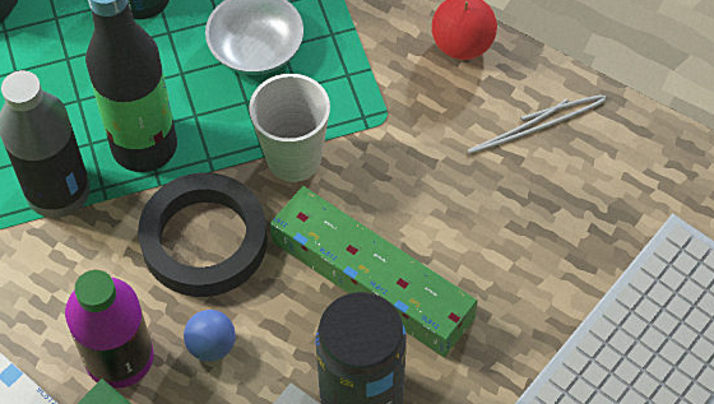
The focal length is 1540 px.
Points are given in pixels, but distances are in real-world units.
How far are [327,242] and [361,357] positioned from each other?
0.179m

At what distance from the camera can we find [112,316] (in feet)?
3.912

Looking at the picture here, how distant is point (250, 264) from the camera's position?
1.311 meters

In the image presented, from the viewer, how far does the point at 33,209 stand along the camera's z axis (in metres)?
1.357

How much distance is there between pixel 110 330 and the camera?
1196 mm

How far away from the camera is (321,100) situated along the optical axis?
1.323 m

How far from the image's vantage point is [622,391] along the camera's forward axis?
49.45 inches

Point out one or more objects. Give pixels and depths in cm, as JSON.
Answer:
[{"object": "ball", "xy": [209, 335], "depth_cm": 125.8}, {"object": "cup", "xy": [291, 117], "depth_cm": 136.9}, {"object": "keyboard", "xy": [625, 386], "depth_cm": 125.8}]

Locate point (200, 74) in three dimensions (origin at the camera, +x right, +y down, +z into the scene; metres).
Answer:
(-0.144, -0.118, 1.429)

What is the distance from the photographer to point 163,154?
1369 mm

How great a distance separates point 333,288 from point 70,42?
355 mm

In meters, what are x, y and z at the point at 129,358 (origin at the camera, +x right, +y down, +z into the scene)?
(-0.182, 0.126, 1.240)

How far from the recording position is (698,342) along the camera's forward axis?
1.277 metres

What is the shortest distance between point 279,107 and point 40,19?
0.269m
